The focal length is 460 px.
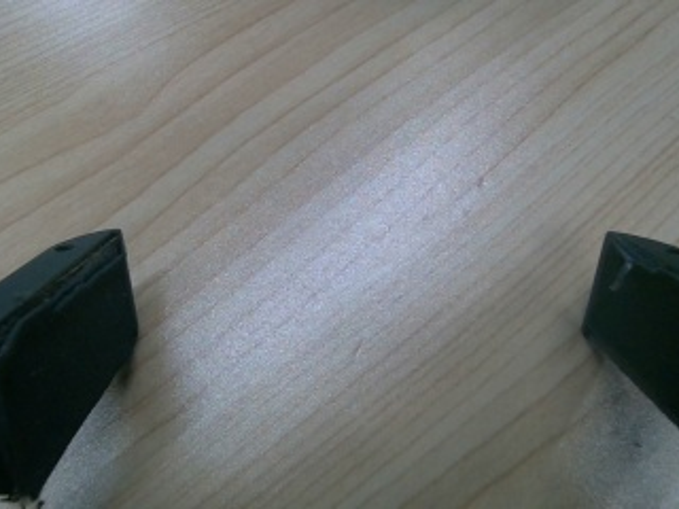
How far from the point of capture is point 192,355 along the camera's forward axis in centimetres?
9.4

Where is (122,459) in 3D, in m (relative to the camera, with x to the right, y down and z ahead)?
(-0.041, 0.039, 0.086)

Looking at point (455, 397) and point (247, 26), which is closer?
point (455, 397)

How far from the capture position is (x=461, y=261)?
10.4 cm

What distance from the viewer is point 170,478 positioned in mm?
85

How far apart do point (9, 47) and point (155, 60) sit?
0.133 ft

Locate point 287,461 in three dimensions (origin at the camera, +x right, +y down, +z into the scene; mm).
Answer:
(-10, 39, 87)

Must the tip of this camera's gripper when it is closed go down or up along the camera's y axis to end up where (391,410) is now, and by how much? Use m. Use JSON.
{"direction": "down", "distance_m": 0.029}

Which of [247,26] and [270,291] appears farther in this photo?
[247,26]

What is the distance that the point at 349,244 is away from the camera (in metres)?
0.104

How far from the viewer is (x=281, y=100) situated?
0.119 meters

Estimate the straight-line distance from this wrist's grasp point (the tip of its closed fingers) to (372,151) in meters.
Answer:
0.028

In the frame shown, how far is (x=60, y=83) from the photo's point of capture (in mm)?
119

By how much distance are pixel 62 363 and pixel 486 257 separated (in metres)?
0.084

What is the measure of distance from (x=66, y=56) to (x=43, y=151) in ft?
0.101

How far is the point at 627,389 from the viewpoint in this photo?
0.095 metres

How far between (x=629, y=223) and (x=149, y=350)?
0.112 m

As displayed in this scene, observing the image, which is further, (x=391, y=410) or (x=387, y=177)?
(x=387, y=177)

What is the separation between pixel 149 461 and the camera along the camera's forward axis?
86 millimetres

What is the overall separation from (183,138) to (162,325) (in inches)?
1.86

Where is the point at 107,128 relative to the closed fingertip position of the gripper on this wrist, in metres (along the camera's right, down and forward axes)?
(-0.066, -0.034, 0.002)

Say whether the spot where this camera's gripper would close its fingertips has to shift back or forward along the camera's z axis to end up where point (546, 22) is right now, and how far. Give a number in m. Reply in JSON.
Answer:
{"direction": "forward", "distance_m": 0.022}

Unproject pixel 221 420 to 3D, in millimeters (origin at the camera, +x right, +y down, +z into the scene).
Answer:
(-23, 33, 89)

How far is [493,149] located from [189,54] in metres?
0.084

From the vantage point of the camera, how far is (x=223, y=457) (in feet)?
0.285
